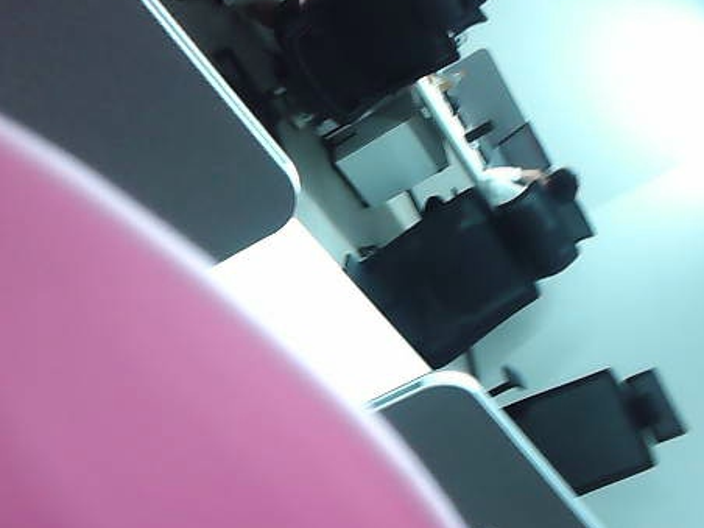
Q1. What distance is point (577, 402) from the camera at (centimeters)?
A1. Depth: 293.0cm.

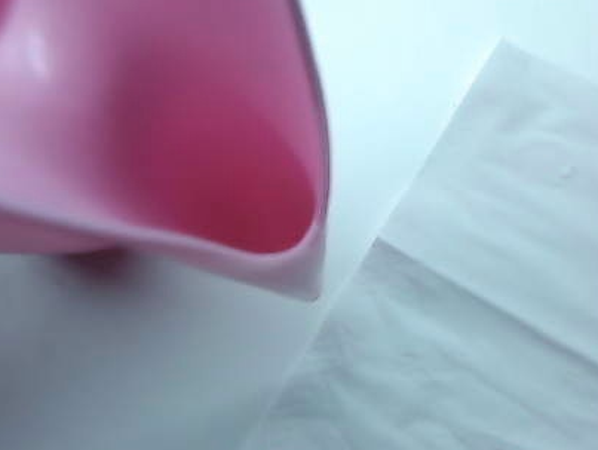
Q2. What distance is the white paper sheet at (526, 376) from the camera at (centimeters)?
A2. Depth: 23.4cm.

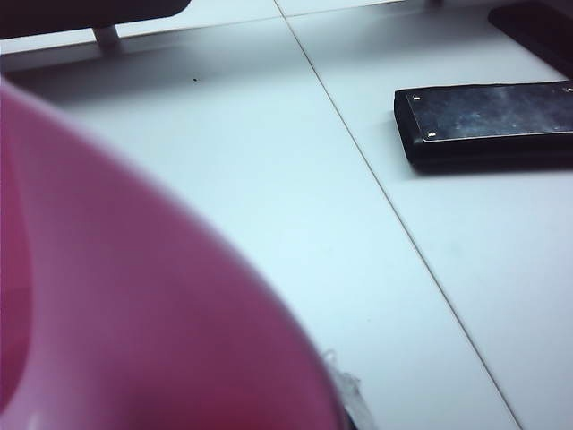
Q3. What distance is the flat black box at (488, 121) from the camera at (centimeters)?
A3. Depth: 34.9cm.

